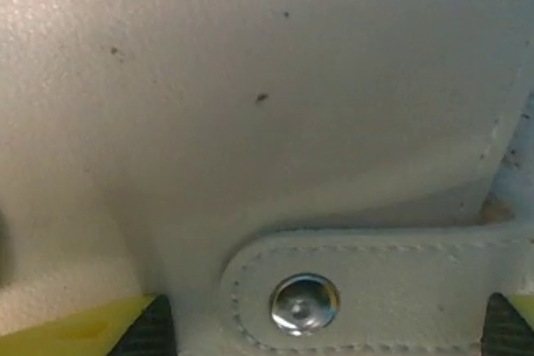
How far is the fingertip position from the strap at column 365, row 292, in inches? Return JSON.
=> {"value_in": 0.3}
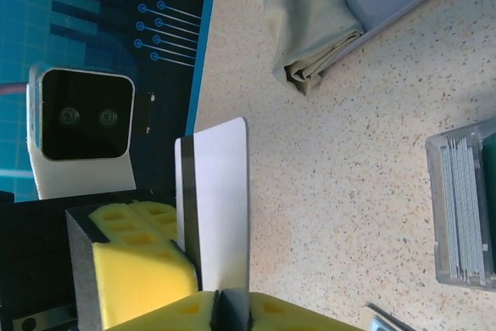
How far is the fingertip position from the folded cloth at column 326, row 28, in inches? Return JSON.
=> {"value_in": 14.3}
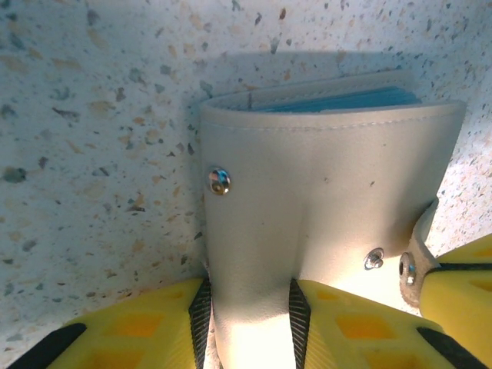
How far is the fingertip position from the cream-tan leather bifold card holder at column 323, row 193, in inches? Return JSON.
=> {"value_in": 1.6}
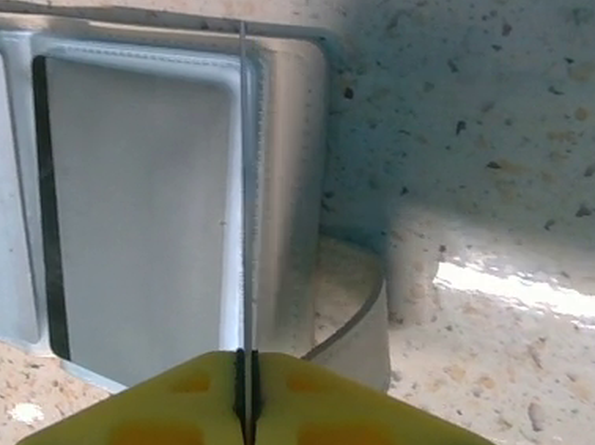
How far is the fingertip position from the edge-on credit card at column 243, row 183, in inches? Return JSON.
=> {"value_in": 1.8}
